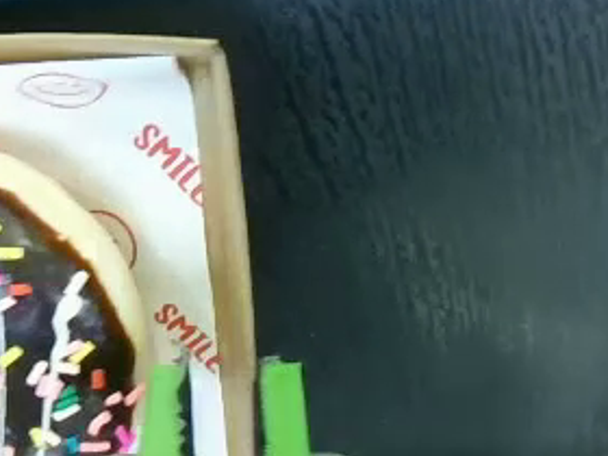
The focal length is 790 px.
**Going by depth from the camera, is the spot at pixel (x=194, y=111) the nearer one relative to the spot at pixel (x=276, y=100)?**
Yep

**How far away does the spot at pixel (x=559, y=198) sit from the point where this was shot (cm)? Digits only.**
18.6

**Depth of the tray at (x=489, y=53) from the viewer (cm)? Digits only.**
16.9

